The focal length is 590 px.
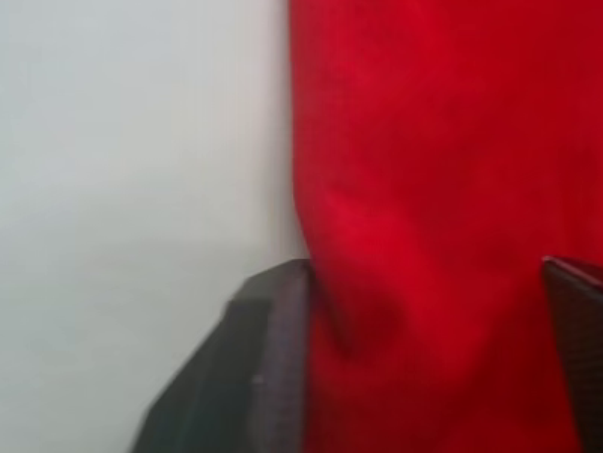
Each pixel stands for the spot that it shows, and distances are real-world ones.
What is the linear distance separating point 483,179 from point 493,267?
0.049ft

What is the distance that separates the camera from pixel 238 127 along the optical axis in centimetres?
10.6

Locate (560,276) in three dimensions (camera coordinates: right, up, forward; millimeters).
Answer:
(37, -7, 82)

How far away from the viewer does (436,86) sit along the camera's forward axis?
102mm

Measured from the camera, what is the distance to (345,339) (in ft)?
0.287

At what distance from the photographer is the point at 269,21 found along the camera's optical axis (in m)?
0.107

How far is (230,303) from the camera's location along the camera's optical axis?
0.247ft

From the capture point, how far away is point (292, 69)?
102 mm

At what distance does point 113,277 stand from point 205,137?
0.093 ft

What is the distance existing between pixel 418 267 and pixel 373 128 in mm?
24

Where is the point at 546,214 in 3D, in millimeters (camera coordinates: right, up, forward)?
(42, 2, 98)

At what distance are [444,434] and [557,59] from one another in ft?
0.236

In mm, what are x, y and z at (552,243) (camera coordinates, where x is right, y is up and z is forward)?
(43, -3, 97)

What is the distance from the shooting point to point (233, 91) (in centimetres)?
10.8

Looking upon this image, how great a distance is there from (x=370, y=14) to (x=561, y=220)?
0.049 metres

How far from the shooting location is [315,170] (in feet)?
0.311

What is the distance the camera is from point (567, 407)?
8.8 cm
